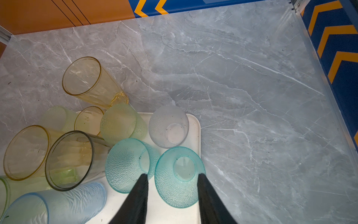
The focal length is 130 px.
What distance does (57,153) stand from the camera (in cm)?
21.3

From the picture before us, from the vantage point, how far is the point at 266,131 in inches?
11.84

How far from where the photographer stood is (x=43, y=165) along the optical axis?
201 mm

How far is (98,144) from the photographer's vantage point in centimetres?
21.3

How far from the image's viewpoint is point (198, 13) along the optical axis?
44.8cm

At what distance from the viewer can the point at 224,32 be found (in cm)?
40.6

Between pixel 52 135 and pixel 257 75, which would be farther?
pixel 257 75

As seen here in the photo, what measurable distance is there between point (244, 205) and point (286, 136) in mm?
175

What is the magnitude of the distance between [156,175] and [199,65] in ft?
1.00

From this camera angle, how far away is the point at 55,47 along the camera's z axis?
0.49 metres

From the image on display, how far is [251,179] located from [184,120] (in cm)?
20.0

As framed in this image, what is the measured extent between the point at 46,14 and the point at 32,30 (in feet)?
0.47

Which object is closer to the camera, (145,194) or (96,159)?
(145,194)

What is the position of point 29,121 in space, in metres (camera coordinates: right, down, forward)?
(-0.467, 0.040, 0.404)

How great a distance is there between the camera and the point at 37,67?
47.5cm

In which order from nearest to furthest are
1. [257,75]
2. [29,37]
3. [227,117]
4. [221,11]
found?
[227,117] → [257,75] → [221,11] → [29,37]

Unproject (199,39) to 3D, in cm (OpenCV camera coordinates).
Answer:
(8.0, -20.9, 41.1)
